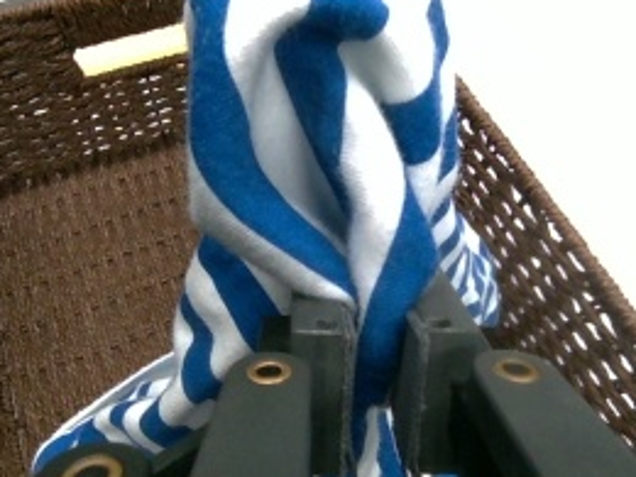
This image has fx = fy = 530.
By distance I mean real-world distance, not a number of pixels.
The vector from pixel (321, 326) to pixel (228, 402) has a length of 2.1 cm.
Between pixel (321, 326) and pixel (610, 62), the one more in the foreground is pixel (321, 326).
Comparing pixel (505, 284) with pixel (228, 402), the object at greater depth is pixel (505, 284).
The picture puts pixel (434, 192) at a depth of 9.4 cm.
